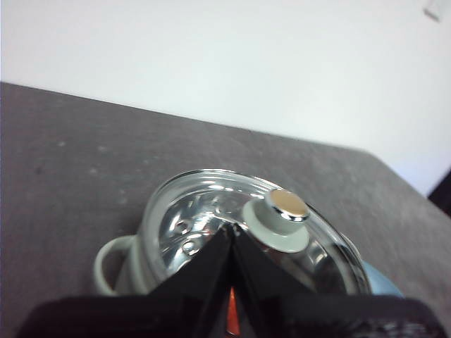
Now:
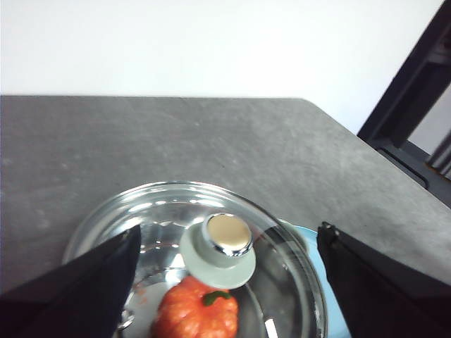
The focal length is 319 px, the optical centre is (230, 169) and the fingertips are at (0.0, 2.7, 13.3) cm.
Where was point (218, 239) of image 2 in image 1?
[279, 206]
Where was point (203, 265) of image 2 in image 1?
[262, 229]
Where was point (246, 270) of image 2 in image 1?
[298, 243]
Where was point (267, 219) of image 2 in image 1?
[321, 223]
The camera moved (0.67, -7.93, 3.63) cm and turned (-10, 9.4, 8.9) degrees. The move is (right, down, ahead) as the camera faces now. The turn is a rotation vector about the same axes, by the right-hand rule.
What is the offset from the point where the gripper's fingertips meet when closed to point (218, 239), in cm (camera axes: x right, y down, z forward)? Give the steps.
Same point in image 1: (279, 206)
Lens distortion: small
Without the rotation = (279, 206) rotated by (10, -9.4, -8.9) degrees = (227, 146)
Parallax in y = 146 - 239 = -93 px
Pixels from centre = 146 - 169 = -23 px
Depth = (focal length · move down - pixels from centre · move ahead) / parallax = (319 · (-7.93) - (-23) · 3.63) / (-93) = (-2529.67 - (-83.49)) / (-93) = -2446.18 / (-93) = 26.3 cm
Right of the camera = (x - centre x) · depth / focal length = (218 - 230) · 26.3 / 319 = -1.0 cm
Down from the camera = (y - centre y) · depth / focal length = (239 - 169) · 26.3 / 319 = 5.8 cm
Offset = (right, down, depth) - fingertips = (-1.0, 5.8, 26.3) - (0.0, 2.7, 13.3) = (-1.0, 3.1, 13.0) cm
Would closing now pinch that exact spot? no
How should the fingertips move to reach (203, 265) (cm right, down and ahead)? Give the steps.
Same point in image 1: (262, 229)
Lens distortion: small
Without the rotation = (262, 229) rotated by (10, -9.4, -8.9) degrees = (214, 171)
Parallax in y = 171 - 265 = -94 px
Pixels from centre = 171 - 169 = 2 px
Depth = (focal length · move down - pixels from centre · move ahead) / parallax = (319 · (-7.93) - 2 · 3.63) / (-94) = (-2529.67 - 7.26) / (-94) = -2536.93 / (-94) = 27.0 cm
Right of the camera = (x - centre x) · depth / focal length = (203 - 230) · 27.0 / 319 = -2.3 cm
Down from the camera = (y - centre y) · depth / focal length = (265 - 169) · 27.0 / 319 = 8.1 cm
Offset = (right, down, depth) - fingertips = (-2.3, 8.1, 27.0) - (0.0, 2.7, 13.3) = (-2.3, 5.4, 13.7) cm
Would closing now pinch that exact spot? no
